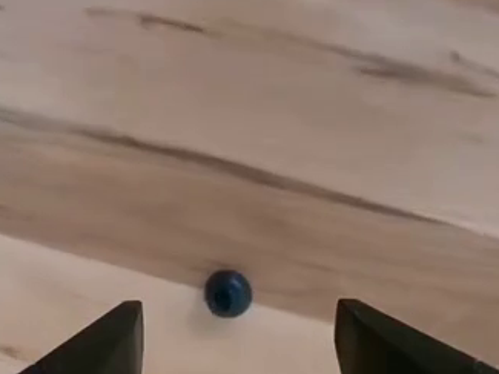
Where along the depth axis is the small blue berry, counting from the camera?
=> 0.156 meters.
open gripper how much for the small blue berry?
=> 0.016 meters.
